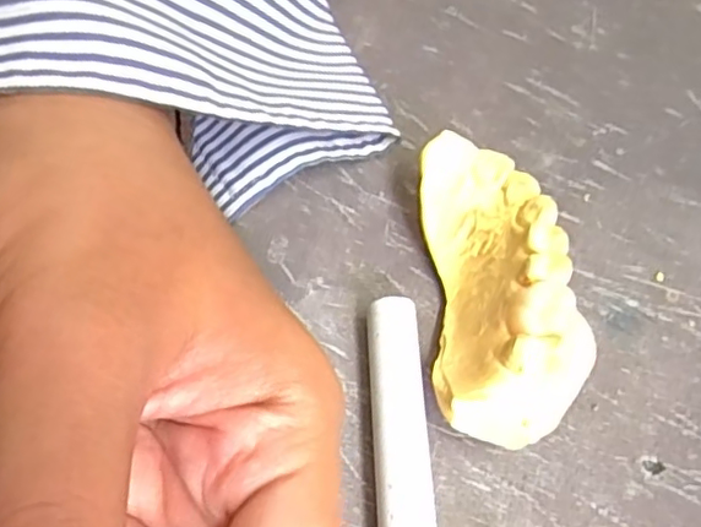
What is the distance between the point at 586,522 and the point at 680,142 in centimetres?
10.8

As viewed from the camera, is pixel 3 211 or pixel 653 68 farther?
pixel 653 68

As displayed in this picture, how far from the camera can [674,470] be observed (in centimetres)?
15.3

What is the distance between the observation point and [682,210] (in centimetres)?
18.4

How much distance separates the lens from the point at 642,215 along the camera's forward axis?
0.182 m

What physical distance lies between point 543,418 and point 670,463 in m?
0.039

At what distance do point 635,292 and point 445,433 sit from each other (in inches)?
2.39

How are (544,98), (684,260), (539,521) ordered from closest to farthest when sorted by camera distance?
1. (539,521)
2. (684,260)
3. (544,98)

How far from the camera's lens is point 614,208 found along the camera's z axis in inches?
7.16

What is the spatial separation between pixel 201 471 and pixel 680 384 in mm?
114

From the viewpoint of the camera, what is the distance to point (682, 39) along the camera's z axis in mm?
210

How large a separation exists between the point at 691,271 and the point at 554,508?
71 millimetres

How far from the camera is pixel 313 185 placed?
18.3 cm

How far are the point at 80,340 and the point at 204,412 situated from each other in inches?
1.10

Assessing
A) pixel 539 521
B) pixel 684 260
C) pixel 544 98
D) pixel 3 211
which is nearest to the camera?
pixel 3 211

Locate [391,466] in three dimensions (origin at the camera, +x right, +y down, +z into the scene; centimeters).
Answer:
(0.8, 4.2, 14.0)

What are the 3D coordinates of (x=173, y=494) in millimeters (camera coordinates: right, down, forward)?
(-30, 39, 114)

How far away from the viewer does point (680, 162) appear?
0.626ft

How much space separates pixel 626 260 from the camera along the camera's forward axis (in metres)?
0.176

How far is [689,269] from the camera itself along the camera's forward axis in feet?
0.577

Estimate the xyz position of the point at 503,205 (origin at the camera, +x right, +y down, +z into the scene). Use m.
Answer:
(0.035, -0.013, 0.160)

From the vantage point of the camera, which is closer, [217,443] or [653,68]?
[217,443]
